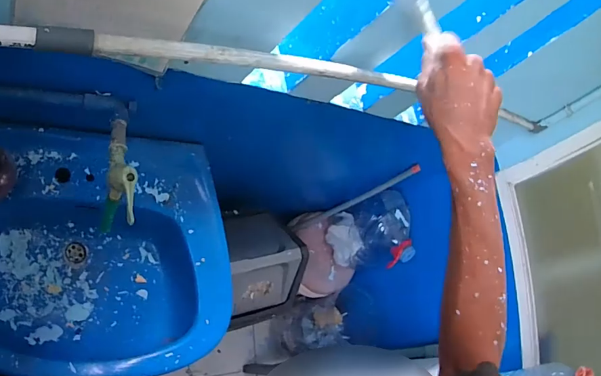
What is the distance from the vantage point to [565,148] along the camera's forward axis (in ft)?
3.579

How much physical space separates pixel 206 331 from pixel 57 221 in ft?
1.225

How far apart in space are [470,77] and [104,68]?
1.666ft

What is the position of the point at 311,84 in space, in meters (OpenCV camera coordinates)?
(0.023, -0.180, 0.727)

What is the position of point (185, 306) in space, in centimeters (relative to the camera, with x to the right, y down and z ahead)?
(-21.7, 23.9, 78.1)

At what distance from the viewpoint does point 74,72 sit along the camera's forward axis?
526 mm

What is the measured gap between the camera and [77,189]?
66.7 cm

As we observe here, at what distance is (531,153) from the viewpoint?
1.157 m

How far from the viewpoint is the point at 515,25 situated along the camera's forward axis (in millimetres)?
655

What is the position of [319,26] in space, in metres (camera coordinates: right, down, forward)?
(0.040, -0.260, 0.646)

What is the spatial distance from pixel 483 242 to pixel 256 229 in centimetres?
84.9

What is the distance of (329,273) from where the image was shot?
59.03 inches

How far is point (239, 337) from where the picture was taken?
1.696 metres

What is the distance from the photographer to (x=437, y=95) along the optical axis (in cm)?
38.4

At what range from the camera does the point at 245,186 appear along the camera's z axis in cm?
136.4
